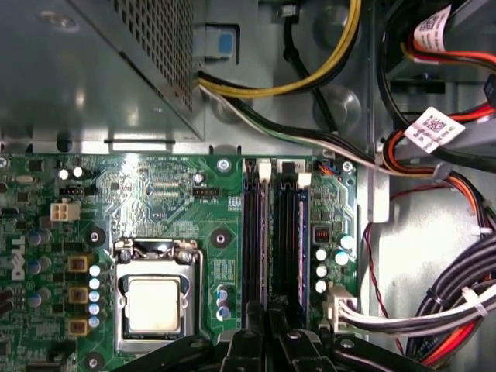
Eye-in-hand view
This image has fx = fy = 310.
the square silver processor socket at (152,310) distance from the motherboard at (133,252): 4 cm.
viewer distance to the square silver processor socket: 18 cm.
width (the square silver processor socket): 3 cm.
